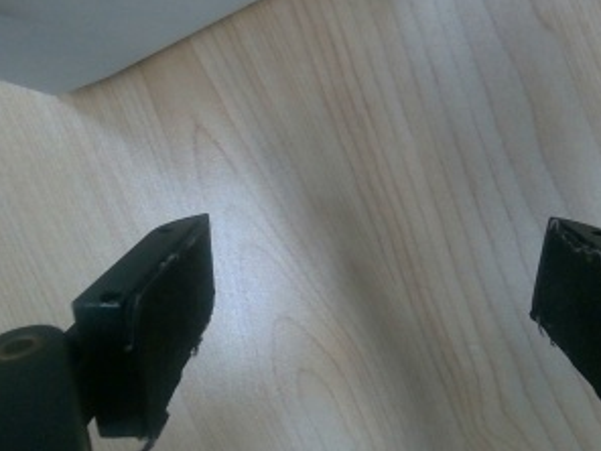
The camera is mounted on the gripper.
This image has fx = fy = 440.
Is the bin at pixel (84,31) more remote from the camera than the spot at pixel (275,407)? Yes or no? No.
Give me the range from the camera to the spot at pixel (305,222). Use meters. 0.162
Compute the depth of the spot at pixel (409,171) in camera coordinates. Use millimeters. 158
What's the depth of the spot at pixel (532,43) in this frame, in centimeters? 15.0
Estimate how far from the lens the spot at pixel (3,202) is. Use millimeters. 172
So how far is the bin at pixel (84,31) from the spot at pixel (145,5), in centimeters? 1.8
